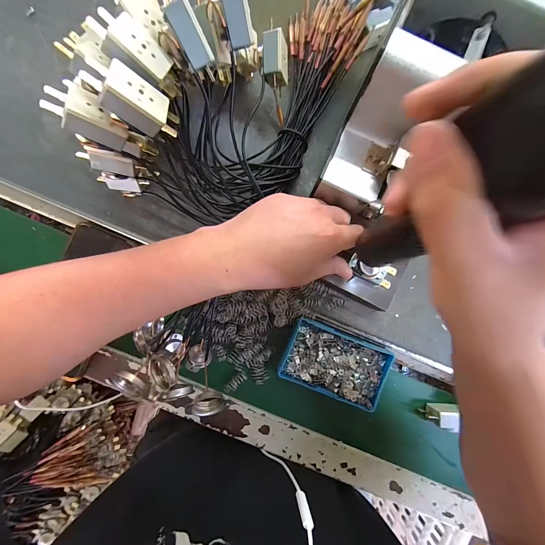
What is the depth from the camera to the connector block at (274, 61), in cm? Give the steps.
Opposite edges: (275, 28), (274, 88)
Real size parallel to the image plane ≈ 5.8 cm
Size in the image = √((275 − 274)² + (88 − 28)²) = 60 px
Focal length ≈ 280 px
Distance = focal length × real size / size in the image = 280 × 5.8 / 60 = 27.1 cm
